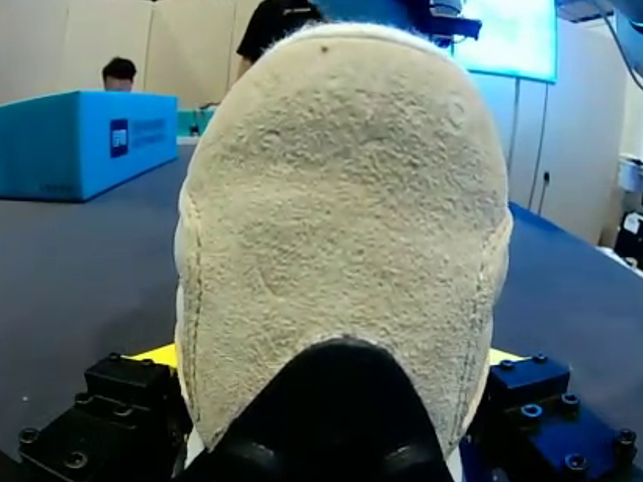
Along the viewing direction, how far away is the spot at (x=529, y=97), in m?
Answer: 1.85 meters
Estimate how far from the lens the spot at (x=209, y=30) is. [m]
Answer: 2.06 meters
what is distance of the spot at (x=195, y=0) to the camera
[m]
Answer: 1.98 meters
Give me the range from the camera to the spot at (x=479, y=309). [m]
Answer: 0.06 meters
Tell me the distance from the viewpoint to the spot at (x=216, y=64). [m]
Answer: 2.15 meters
